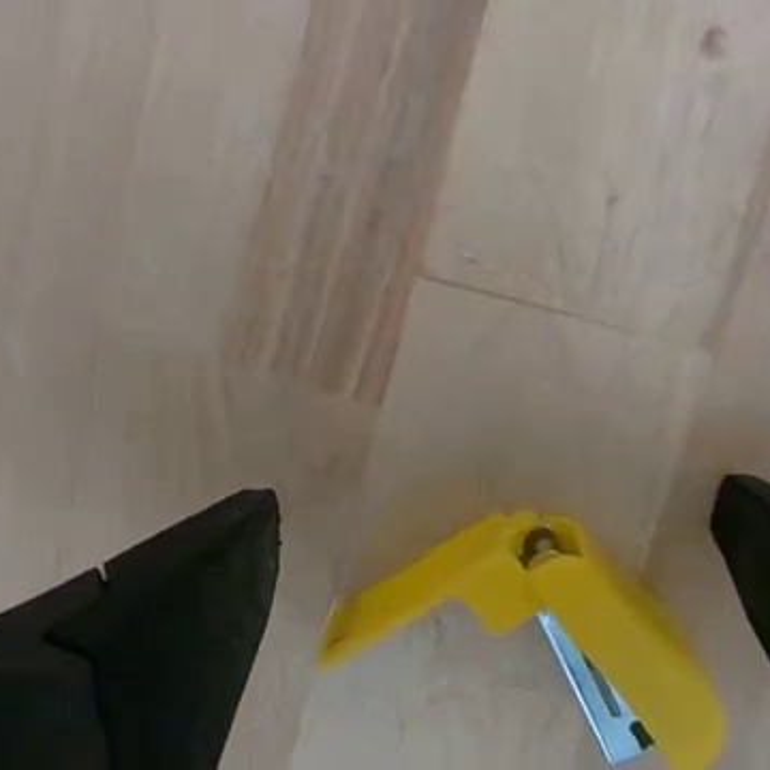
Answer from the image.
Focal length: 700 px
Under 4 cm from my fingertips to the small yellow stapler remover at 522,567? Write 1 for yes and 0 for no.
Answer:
1
